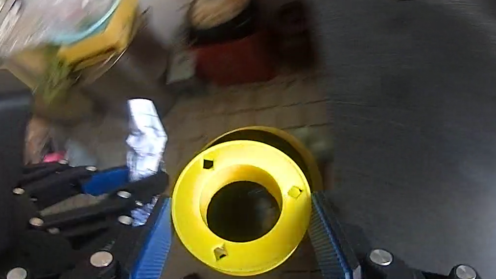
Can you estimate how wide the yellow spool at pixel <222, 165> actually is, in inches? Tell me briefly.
The yellow spool at pixel <222, 165> is roughly 2 inches across.
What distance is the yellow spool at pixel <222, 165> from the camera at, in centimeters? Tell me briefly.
From the viewpoint of this photo, the yellow spool at pixel <222, 165> is 13 centimeters away.
